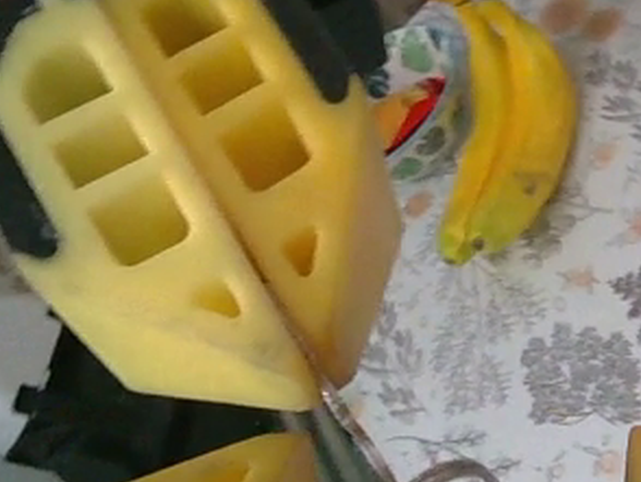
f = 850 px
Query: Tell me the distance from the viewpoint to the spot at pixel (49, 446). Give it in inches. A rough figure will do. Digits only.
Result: 17
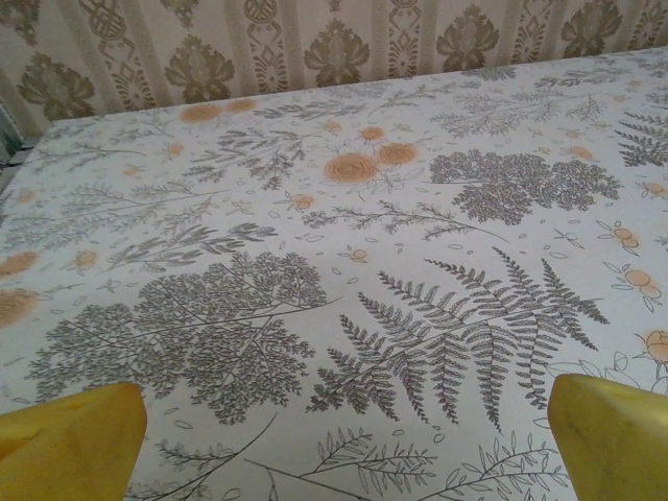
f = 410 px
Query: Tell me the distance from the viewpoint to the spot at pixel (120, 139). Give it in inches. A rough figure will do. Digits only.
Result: 15
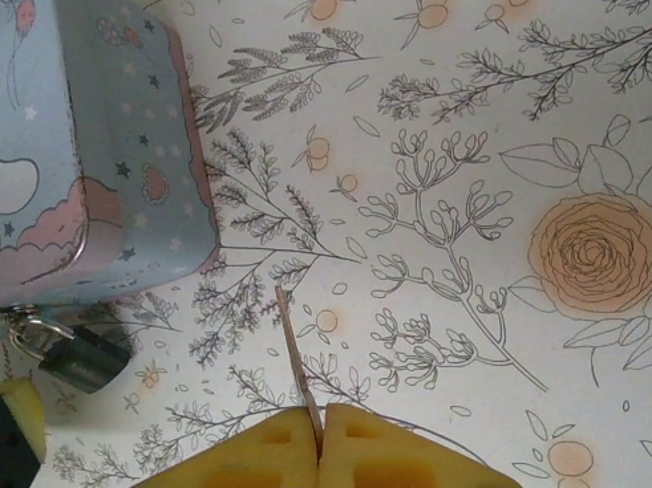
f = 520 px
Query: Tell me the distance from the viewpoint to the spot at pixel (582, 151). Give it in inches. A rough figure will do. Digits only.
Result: 7
